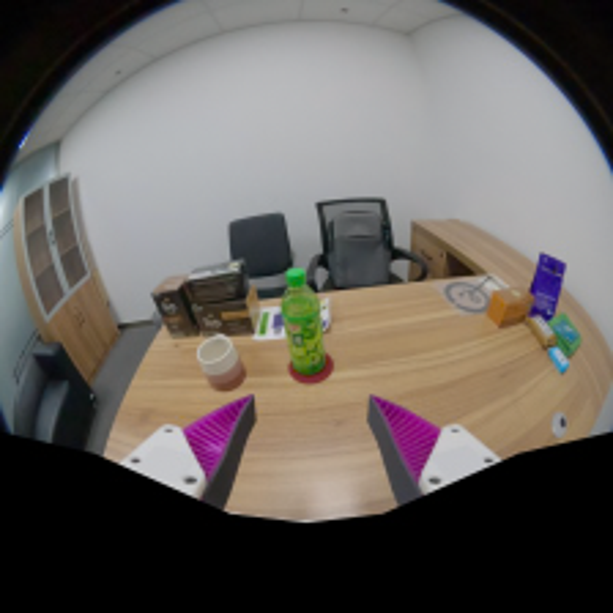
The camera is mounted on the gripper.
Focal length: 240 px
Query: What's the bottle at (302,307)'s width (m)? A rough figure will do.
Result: About 0.05 meters.
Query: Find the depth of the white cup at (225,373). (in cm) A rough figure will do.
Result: Roughly 41 centimeters.
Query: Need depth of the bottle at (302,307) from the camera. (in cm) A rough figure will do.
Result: Around 37 centimeters.
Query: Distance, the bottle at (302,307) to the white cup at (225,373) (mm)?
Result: About 190 millimeters.
